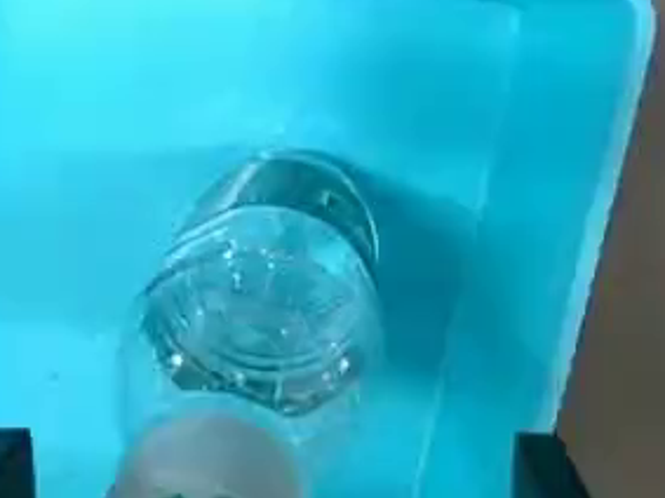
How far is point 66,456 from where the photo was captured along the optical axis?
337mm

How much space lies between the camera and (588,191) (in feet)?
0.69

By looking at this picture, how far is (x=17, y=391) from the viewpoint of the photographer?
12.99 inches

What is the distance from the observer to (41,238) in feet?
1.03

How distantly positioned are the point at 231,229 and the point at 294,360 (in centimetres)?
4.3

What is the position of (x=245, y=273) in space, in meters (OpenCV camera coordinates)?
(-0.019, 0.005, 0.198)

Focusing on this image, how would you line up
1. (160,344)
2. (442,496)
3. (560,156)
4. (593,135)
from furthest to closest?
(442,496)
(560,156)
(593,135)
(160,344)

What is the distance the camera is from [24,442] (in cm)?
14.4

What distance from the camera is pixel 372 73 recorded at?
0.29 metres

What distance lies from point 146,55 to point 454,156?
4.21 inches

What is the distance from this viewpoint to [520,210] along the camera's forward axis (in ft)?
0.86

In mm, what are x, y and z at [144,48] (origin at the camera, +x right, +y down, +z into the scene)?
(-62, -66, 295)

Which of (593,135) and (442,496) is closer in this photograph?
(593,135)

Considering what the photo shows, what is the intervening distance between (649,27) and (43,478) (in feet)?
0.86

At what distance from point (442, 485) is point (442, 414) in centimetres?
2.4

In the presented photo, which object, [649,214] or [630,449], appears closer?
[649,214]

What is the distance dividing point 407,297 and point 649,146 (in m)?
0.10

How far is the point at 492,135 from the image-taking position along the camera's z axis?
29.8cm

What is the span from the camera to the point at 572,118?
0.23 metres

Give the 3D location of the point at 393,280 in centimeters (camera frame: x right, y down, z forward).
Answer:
(2.1, 1.0, 31.4)

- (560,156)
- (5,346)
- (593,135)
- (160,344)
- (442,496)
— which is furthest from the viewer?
(5,346)

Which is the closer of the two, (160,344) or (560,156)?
(160,344)

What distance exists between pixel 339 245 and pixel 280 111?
0.09 metres
